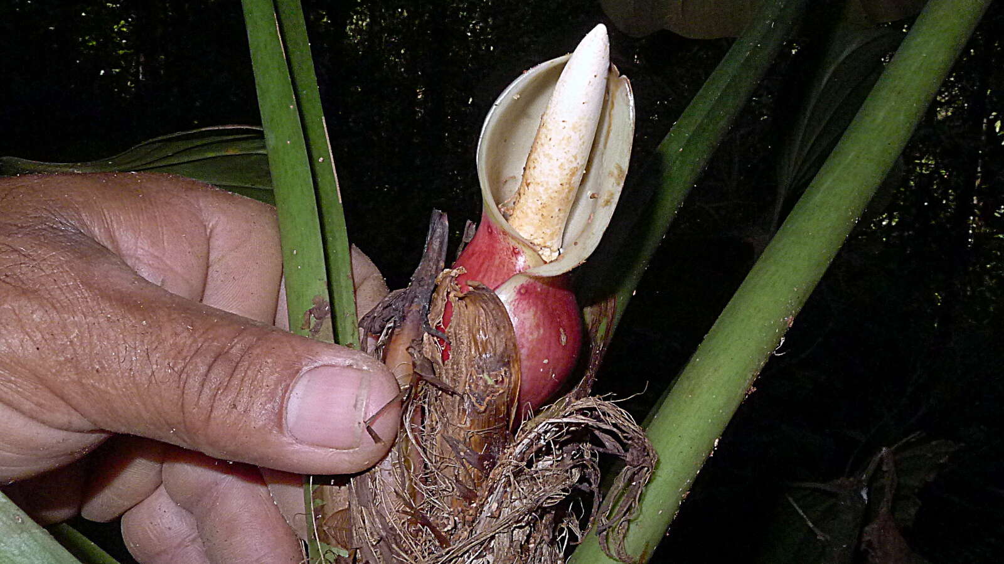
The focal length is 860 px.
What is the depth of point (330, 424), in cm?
16.2
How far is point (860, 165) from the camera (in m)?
0.161
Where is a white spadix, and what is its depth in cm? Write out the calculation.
Position in the image: (562, 147)
Endpoints: (532, 245), (600, 24)
Apparent span = sqrt((600 - 532)^2 + (245 - 24)^2) = 231 px
Physical span ≈ 4.2 cm
Depth = focal length * physical span / apparent span = 860 * 4.2 / 231 = 15.6 cm
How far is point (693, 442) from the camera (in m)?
0.151
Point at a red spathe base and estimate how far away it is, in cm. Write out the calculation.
Position in the image: (526, 310)
Endpoints: (482, 214), (562, 386)
Apparent span = sqrt((562 - 482)^2 + (386 - 214)^2) = 190 px
Physical span ≈ 3.6 cm
Depth = focal length * physical span / apparent span = 860 * 3.6 / 190 = 16.3 cm
